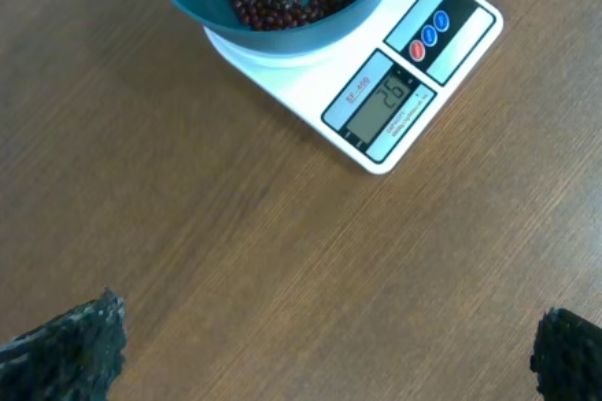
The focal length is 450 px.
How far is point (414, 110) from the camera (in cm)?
31.9
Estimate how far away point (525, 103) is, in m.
0.326
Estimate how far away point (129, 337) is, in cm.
32.5
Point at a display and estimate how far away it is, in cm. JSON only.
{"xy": [392, 89], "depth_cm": 32.1}
